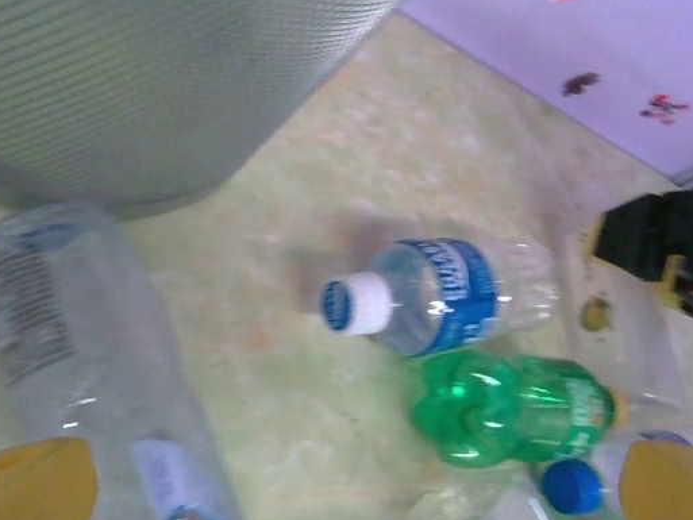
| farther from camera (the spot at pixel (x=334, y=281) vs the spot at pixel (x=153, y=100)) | The spot at pixel (x=334, y=281) |
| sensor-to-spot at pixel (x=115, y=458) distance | 16.3 cm |
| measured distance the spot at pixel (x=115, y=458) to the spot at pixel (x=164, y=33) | 12.7 cm |
